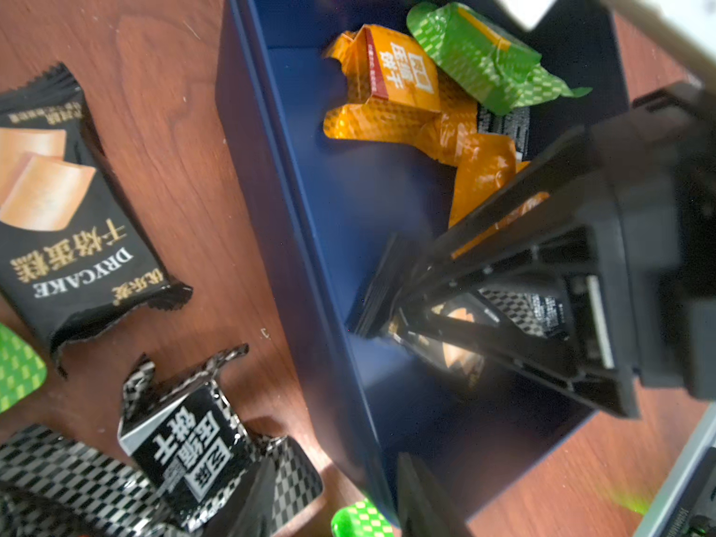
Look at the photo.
Question: Suppose the green packet at pixel x=486, y=59 stays put and the black packet at pixel x=13, y=171 gets nudged away from it. Seen from the camera, does the black packet at pixel x=13, y=171 slide left or right?
Answer: Left.

Question: Which sideways nudge to the green packet at pixel x=486, y=59 is the risky one with the black packet at pixel x=13, y=171 nearby, right or left from the camera's view?
Answer: Left.

Question: If depth keying removed only the more distant of the green packet at pixel x=486, y=59 and the black packet at pixel x=13, y=171, would the black packet at pixel x=13, y=171 stay in the picture?
Answer: Yes.

